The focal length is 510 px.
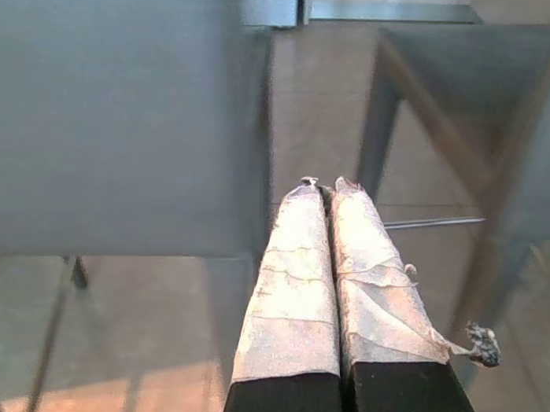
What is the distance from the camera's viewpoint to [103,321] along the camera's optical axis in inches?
39.00

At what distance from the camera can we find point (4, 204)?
39.8 cm

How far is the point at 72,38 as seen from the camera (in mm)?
309

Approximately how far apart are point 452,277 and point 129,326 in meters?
0.677

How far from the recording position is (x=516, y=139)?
419mm

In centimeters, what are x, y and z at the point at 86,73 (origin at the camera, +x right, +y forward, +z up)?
(-11.8, 32.5, 8.3)

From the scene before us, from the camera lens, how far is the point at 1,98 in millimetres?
335

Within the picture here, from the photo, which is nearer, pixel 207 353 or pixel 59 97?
pixel 59 97

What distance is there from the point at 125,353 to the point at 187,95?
72.8cm

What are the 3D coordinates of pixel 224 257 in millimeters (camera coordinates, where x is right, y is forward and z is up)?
(-44, 452, -46)

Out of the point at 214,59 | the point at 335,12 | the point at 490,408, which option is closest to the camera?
the point at 214,59

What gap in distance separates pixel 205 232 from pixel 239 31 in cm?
17.3

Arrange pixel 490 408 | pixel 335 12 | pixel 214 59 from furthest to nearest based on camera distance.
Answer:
pixel 335 12 > pixel 490 408 > pixel 214 59

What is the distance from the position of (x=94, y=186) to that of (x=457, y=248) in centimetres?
95.1

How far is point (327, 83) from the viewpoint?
1.735 m

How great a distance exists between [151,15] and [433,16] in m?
2.083

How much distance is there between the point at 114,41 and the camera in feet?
1.021

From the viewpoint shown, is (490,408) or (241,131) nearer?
(241,131)

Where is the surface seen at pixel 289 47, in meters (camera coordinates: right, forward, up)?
(0.055, 1.940, 0.593)

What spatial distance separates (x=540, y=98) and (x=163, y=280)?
0.843 m

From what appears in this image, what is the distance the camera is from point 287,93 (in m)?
1.682

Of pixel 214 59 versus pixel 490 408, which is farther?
pixel 490 408

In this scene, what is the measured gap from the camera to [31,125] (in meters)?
0.349
